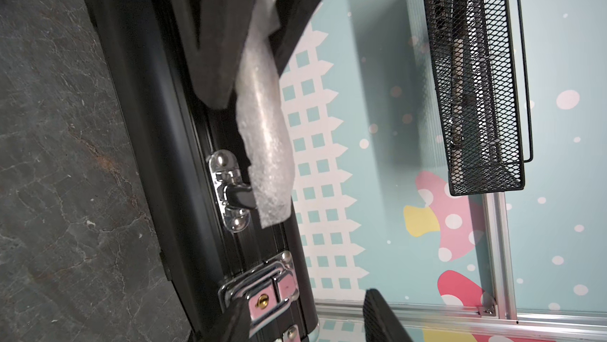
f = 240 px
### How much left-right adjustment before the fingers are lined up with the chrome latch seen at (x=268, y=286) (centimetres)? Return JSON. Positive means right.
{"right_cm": -1.7}

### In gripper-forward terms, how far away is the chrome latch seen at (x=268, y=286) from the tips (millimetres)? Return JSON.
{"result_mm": 19}

